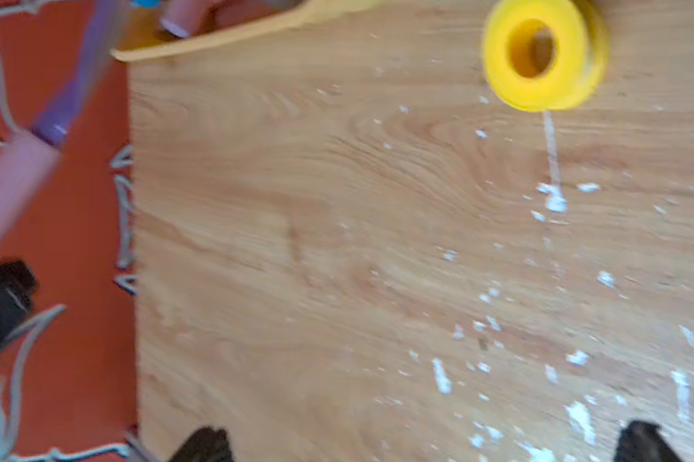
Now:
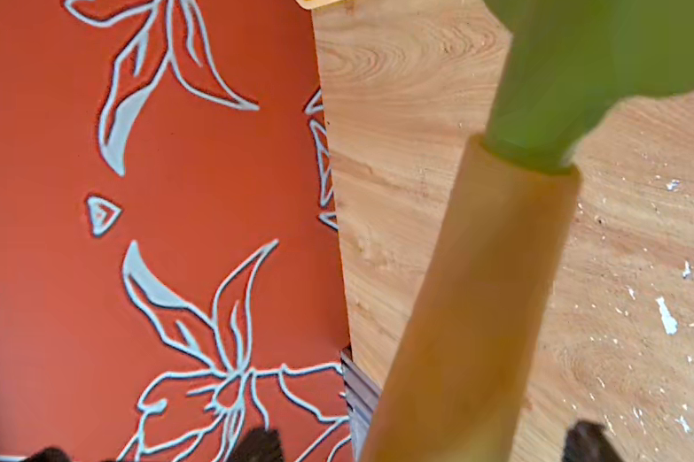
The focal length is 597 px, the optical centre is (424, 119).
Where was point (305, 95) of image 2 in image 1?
[111, 148]
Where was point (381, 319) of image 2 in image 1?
[175, 391]
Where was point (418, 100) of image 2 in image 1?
[232, 162]
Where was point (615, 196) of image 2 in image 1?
[404, 264]
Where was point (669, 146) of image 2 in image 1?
[448, 220]
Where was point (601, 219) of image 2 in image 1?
[391, 286]
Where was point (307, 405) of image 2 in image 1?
out of view
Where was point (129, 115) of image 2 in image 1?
out of view
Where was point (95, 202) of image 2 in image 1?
out of view
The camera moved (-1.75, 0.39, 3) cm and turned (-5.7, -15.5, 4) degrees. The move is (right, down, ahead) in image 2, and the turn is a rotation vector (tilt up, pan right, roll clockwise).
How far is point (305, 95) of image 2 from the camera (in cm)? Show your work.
In image 1: (111, 148)
Lens distortion: small
Corrected for the turn = (111, 148) rotated by (5.7, 15.5, -4) degrees = (296, 103)
Disparity in x = 296 - 305 = -9 px, too small to triangulate
Depth by eye ≈ 77.8 cm
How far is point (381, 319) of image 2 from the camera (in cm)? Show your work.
In image 1: (175, 391)
Lens distortion: small, but non-square pixels can throw off triangulation
Depth by eye ≈ 68.4 cm
